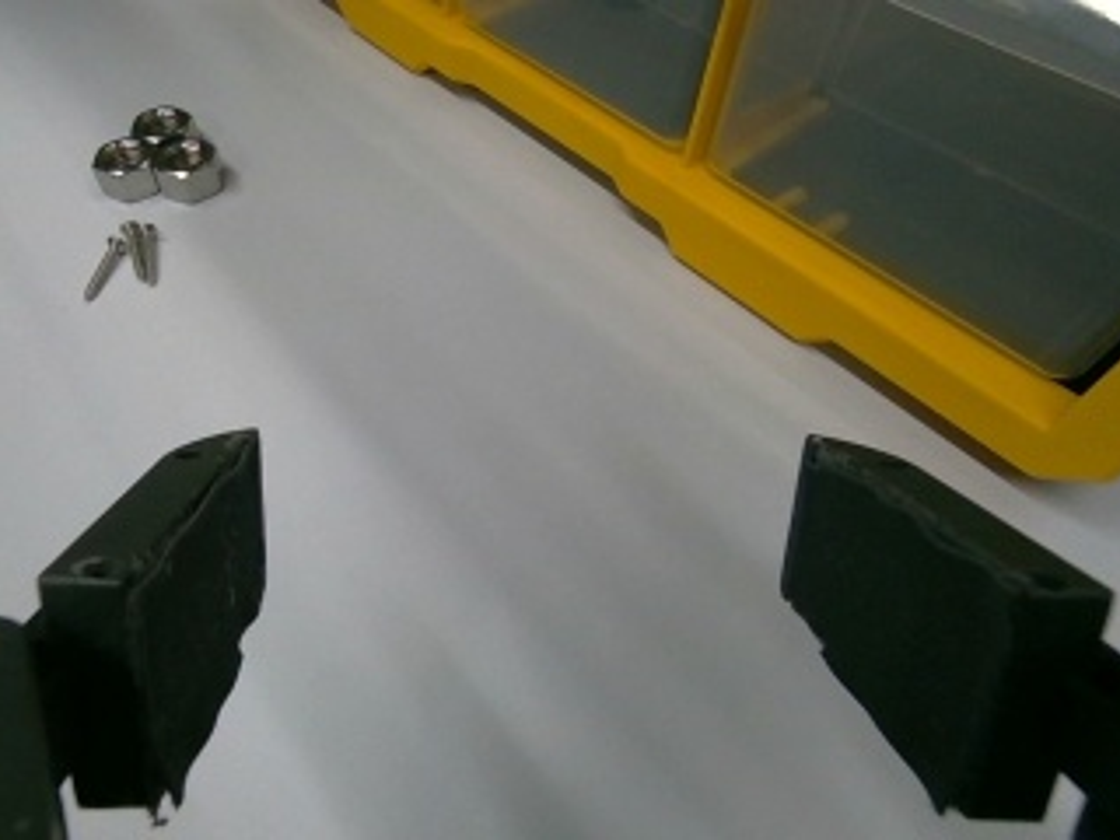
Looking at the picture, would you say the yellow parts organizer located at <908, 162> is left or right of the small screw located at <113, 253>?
Right.

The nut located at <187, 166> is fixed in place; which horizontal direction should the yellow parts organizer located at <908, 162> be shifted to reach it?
Left.

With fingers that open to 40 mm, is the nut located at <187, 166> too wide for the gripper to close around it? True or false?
False.

